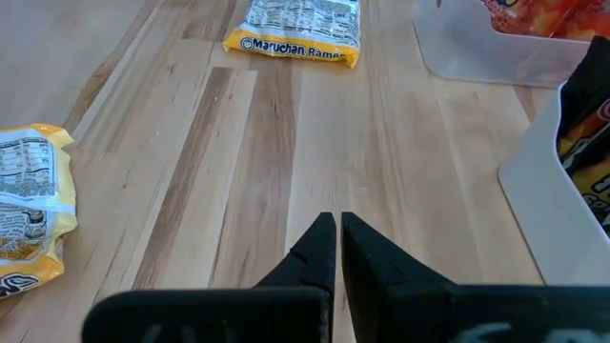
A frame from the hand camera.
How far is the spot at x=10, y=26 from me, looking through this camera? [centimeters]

30.8 centimeters.

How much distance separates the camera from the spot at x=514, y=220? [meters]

0.233 meters.

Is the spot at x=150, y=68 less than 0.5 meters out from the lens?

Yes.

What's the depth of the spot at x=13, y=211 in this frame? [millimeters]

179 millimeters.

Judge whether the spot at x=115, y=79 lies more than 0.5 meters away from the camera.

No.

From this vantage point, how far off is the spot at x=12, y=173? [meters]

0.196 meters.

